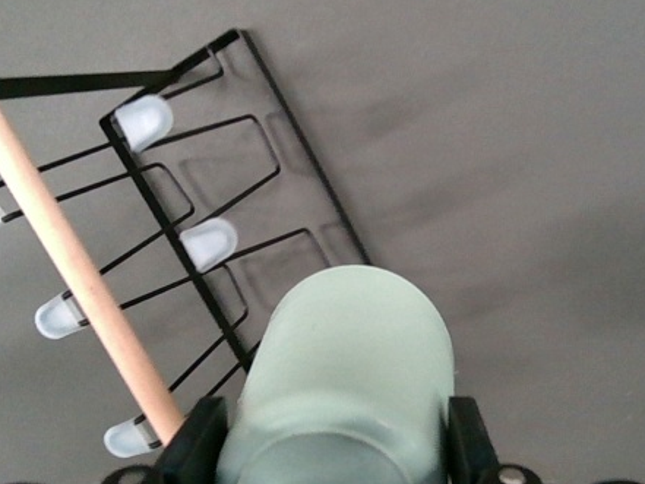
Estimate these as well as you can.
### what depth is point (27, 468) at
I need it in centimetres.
55.3 cm

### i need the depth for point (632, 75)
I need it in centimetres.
33.2 cm

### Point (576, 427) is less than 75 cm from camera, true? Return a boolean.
True

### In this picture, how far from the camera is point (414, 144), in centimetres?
37.7 cm

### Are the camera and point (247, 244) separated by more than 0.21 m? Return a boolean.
True

